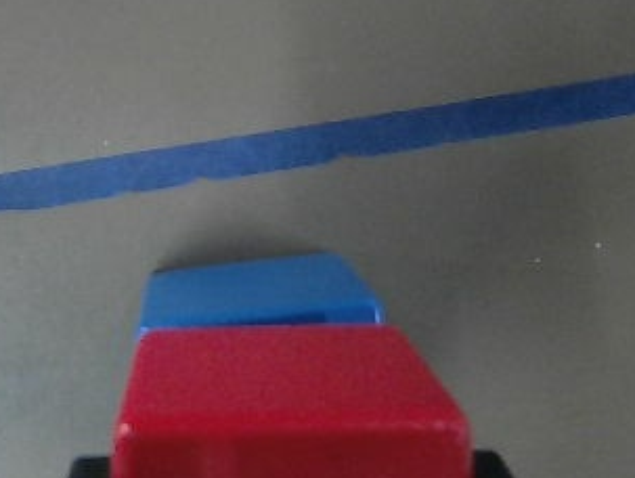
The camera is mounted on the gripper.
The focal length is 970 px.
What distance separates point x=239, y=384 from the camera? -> roughly 0.150 m
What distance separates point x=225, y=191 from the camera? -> roughly 0.236 m
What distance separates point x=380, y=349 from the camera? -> roughly 0.169 m
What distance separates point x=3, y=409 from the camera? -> roughly 0.238 m
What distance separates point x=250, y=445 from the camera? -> roughly 0.135 m
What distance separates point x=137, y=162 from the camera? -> roughly 0.232 m
